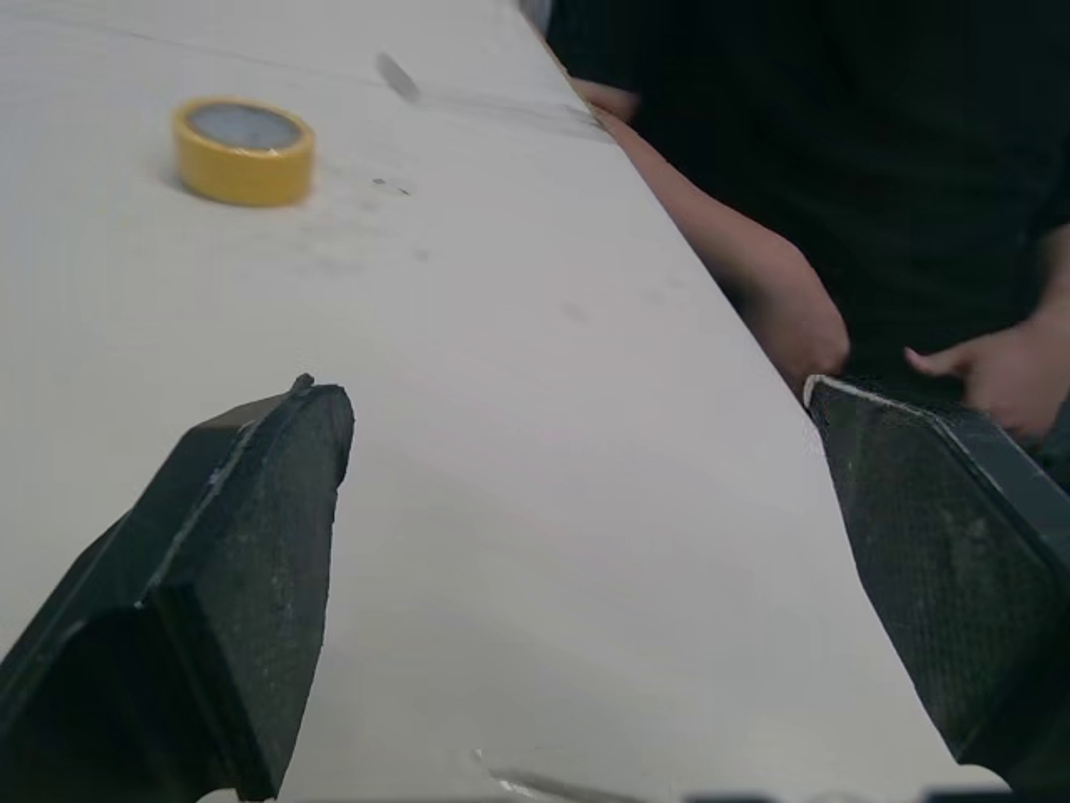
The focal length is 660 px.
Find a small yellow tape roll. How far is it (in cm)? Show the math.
Position in the image: (243, 149)
Opposite edges: (178, 151), (313, 151)
Size in the image = 313 − 178 = 135 px
Physical size ≈ 5.1 cm
Distance from the camera = focal length × physical size / size in the image = 660 × 5.1 / 135 = 24.9 cm
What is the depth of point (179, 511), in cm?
6.1
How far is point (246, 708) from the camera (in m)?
0.062
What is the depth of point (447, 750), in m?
0.114
